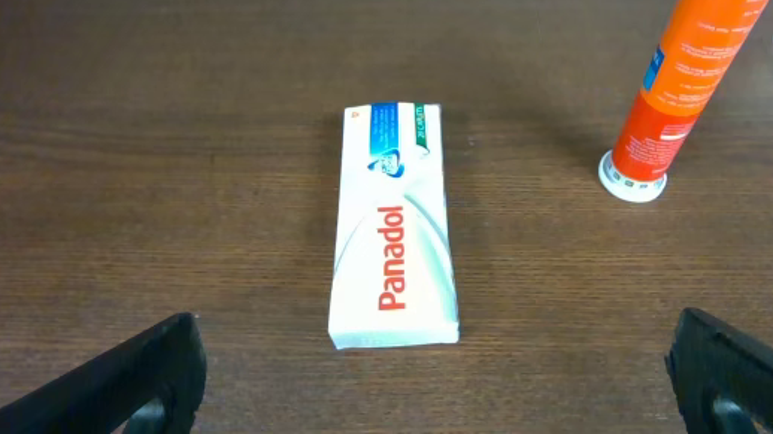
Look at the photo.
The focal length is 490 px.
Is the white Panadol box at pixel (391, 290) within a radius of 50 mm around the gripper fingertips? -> No.
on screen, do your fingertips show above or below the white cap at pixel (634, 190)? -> Below.
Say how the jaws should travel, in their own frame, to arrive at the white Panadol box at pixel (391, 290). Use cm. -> Left 2.0 cm, down 5.9 cm and forward 8.3 cm.
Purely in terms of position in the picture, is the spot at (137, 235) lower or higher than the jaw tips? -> Higher.
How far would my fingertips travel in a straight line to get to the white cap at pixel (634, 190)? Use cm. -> 18.6 cm.
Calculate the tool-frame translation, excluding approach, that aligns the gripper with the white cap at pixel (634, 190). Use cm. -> Right 10.0 cm and down 4.9 cm.
